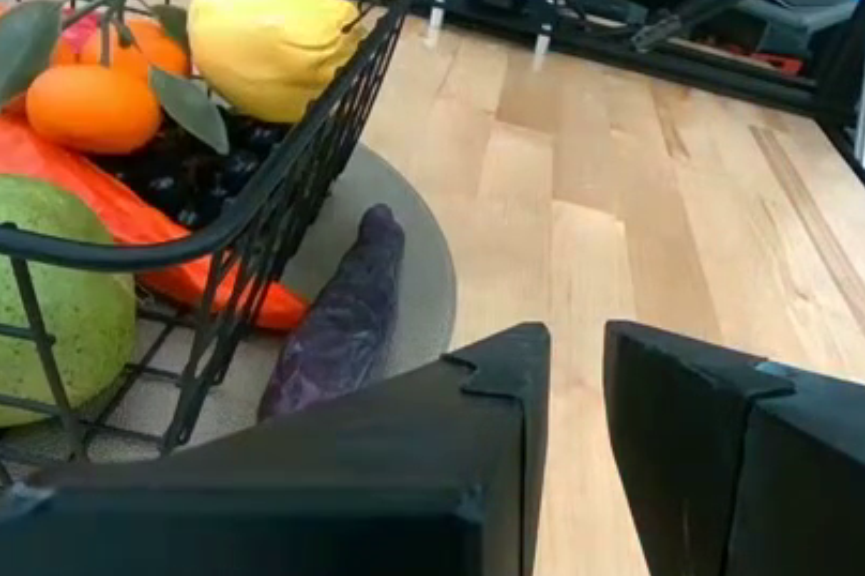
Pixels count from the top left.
**Question:** How much left-right adjustment before the fingers are lined up with the purple eggplant located at column 339, row 341 in centimetres?
**Answer:** left by 7.5 cm

**Question:** In the direction the fingers point, how far is the purple eggplant located at column 339, row 341 ahead of the jaws in centimetres?
**Answer:** 13.1 cm

